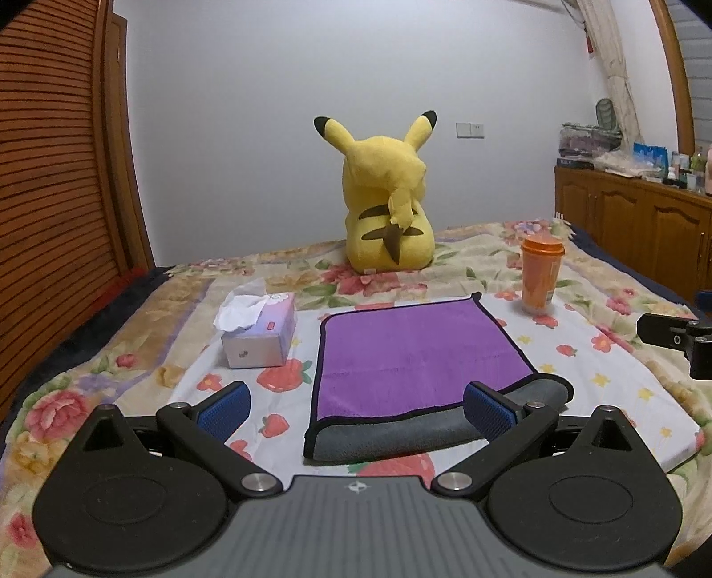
For this image, determine the depth of the point at column 94, row 276. A rough figure will do. -> 0.7 m.
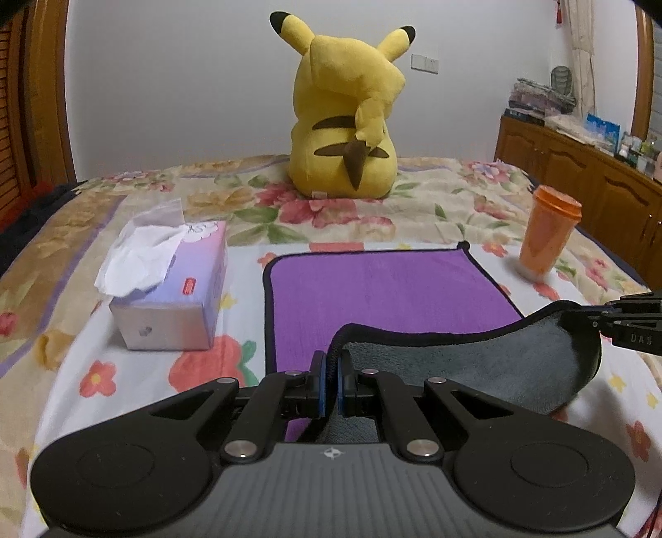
For this image, determine the depth of the point at column 300, row 276. A rough figure will do. -> 0.4 m.
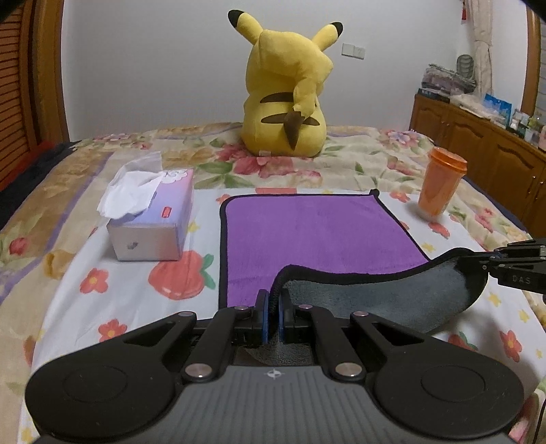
For this image, determine the depth of the point at column 155, row 51. A rough figure will do. -> 1.1 m.
